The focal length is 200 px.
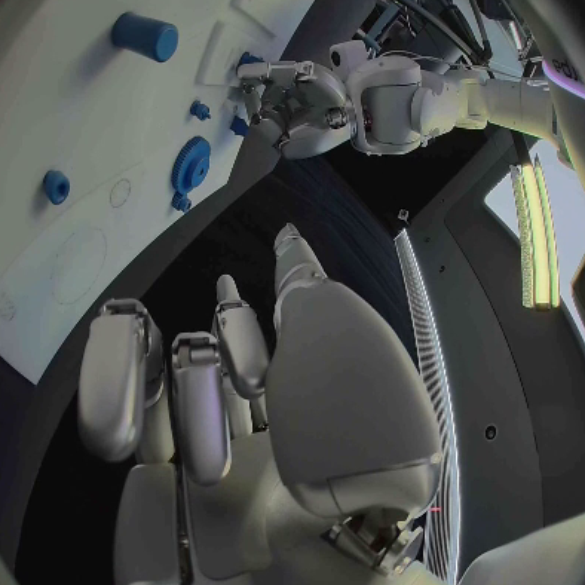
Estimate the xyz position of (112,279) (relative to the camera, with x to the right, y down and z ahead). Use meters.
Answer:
(-0.204, -0.016, 0.172)

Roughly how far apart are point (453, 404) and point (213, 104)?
5.596ft

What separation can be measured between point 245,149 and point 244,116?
11.8cm

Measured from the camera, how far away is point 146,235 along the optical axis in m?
0.21

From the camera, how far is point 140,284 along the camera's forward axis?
26.5 centimetres

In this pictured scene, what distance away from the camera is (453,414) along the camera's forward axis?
1022 millimetres

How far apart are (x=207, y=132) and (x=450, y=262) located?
2350mm

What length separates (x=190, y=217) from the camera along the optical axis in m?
0.33

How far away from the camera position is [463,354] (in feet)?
3.93

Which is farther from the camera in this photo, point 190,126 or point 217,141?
point 217,141

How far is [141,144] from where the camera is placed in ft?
0.41

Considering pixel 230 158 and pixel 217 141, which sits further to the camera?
pixel 230 158

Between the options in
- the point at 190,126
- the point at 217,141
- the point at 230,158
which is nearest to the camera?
the point at 190,126

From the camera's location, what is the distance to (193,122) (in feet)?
0.57

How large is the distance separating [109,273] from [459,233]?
271.8 centimetres

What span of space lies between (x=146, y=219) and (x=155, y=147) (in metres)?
0.07

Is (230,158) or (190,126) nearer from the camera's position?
(190,126)

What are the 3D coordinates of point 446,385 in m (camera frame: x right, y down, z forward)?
(1.125, 0.513, 1.148)

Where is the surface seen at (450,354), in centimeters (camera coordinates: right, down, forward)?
(127.0, 36.6, 128.9)

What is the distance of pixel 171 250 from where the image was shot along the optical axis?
12.74 inches

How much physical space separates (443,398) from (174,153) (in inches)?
65.69

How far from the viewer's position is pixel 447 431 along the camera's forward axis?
3.122 ft

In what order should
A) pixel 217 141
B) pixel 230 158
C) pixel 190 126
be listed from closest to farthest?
1. pixel 190 126
2. pixel 217 141
3. pixel 230 158
